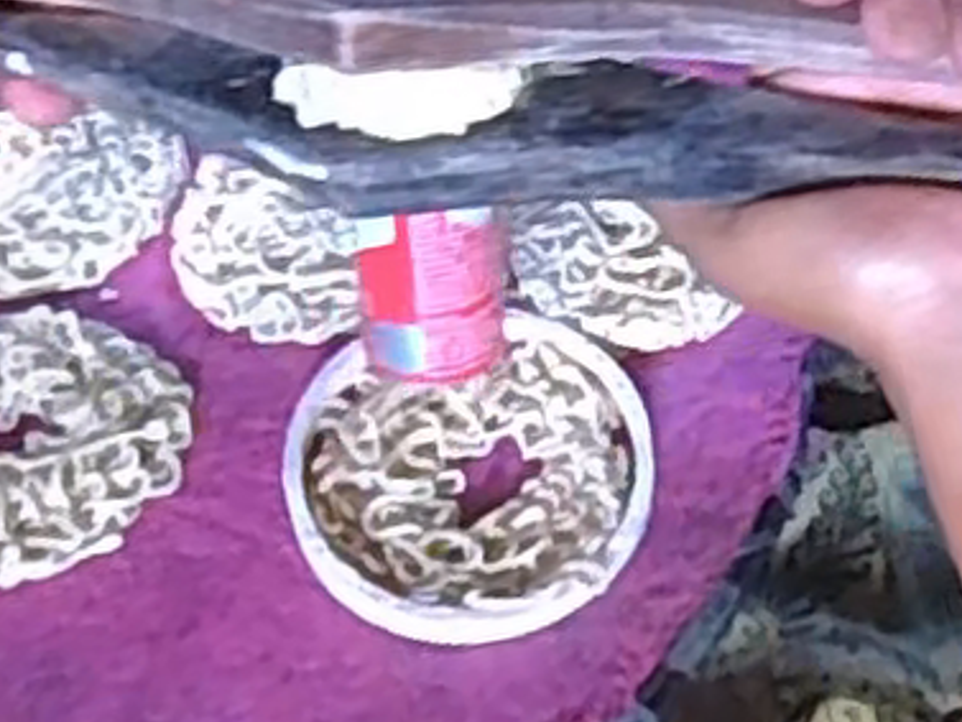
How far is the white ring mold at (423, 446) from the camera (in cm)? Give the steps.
Edge pixels: (281, 477), (656, 477)
True span ≈ 9.0 cm
Span in pixels = 656 - 281 = 375 px
Focal length ≈ 1710 px
Distance from the camera = focal length × true span / span in pixels = 1710 × 9.0 / 375 = 41.0 cm
